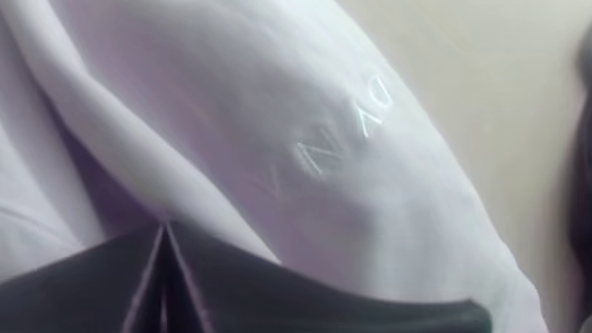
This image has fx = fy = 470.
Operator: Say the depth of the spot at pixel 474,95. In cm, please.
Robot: I'd say 19.7 cm.
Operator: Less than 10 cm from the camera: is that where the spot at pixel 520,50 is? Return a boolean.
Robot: False
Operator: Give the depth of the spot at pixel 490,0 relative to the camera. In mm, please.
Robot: The depth is 210 mm.
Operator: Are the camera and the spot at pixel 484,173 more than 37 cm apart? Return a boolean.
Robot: False
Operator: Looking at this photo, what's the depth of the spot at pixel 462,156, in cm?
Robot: Looks like 19.1 cm.
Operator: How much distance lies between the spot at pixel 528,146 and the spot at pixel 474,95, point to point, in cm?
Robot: Roughly 4.3 cm.
